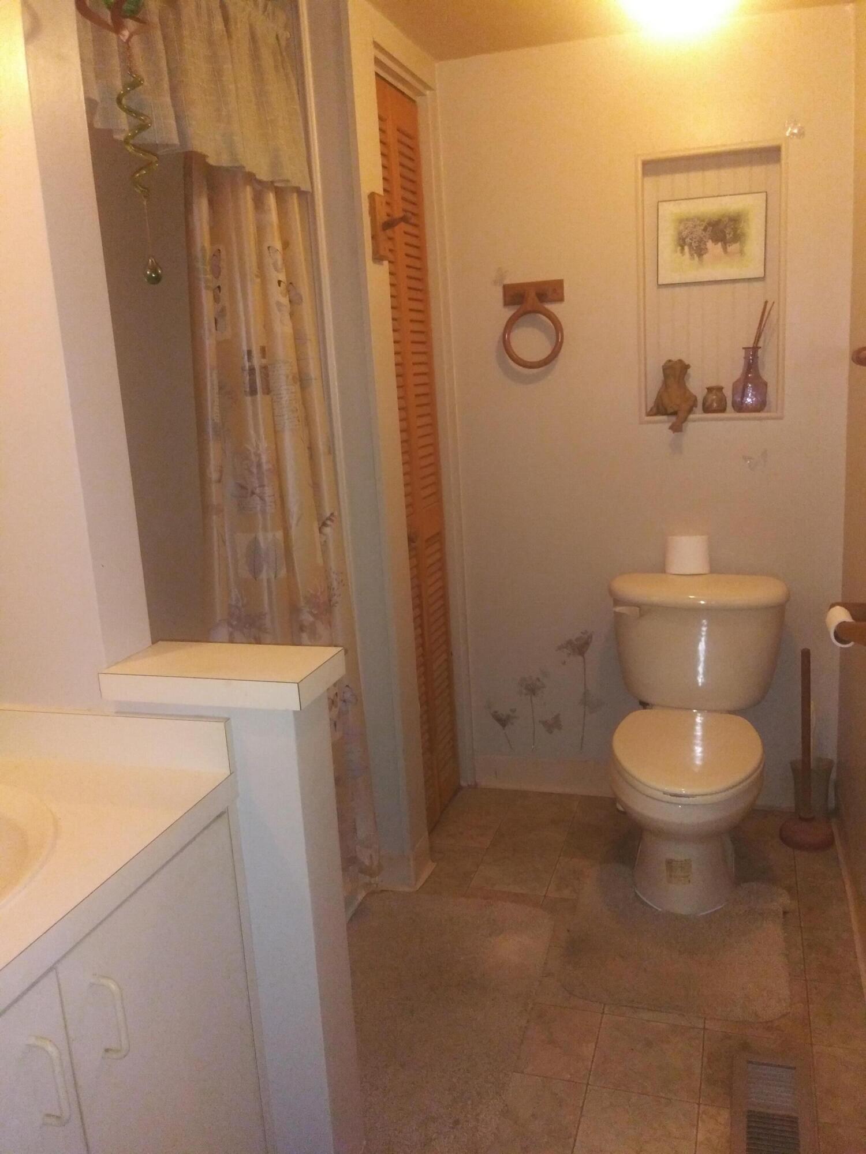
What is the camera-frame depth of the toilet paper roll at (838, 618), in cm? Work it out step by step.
Edges: (839, 605), (838, 647)
True span across the view ≈ 8.1 cm
Span in the image = √((839 − 838)² + (647 − 605)²) = 42 px
Focal length ≈ 900 px
Depth = focal length × true span / span in the image = 900 × 8.1 / 42 = 173.6 cm
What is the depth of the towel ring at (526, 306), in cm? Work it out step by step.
Edges: (532, 281), (532, 370)
True span across the view ≈ 25.2 cm
Span in the image = 370 − 281 = 89 px
Depth = focal length × true span / span in the image = 900 × 25.2 / 89 = 254.8 cm
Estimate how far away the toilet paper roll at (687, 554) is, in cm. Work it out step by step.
Edges: (665, 554), (709, 555)
True span across the view ≈ 12.1 cm
Span in the image = √((709 − 665)² + (555 − 554)²) = 44 px
Depth = focal length × true span / span in the image = 900 × 12.1 / 44 = 247.5 cm
